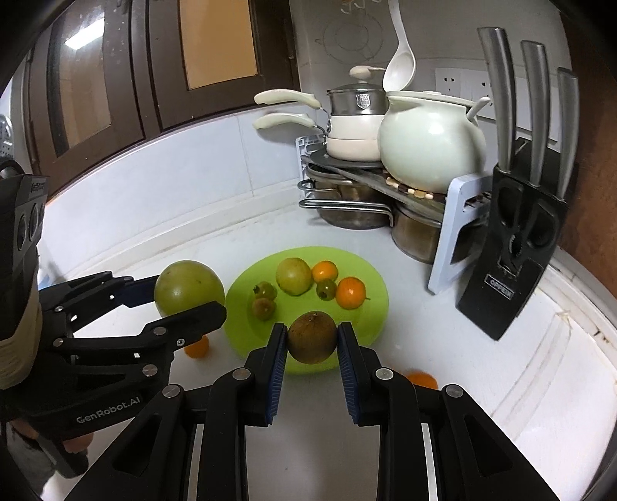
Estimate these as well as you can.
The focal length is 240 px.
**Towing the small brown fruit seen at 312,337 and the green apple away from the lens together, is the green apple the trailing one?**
no

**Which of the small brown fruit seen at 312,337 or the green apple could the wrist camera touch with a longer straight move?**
the green apple

